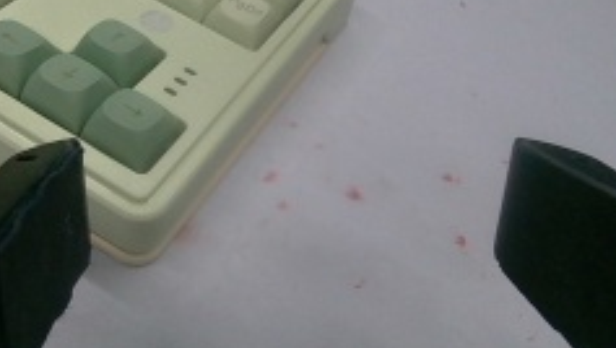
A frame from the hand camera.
How much distance separates the camera from the point at (256, 253)?
a) 0.16 m
b) 0.09 m
c) 0.05 m
a
Which is closer to the camera if you compare the point at (370, 266) and the point at (68, 79)?
a) the point at (370, 266)
b) the point at (68, 79)
b
What's the camera's distance to the point at (110, 35)?
a) 0.22 m
b) 0.15 m
c) 0.10 m
d) 0.07 m
b
does the point at (175, 263) sit further than 0.061 m away from the lens
a) Yes
b) No
a
What distance is the point at (248, 289) from the camera at?
a) 0.15 m
b) 0.31 m
a
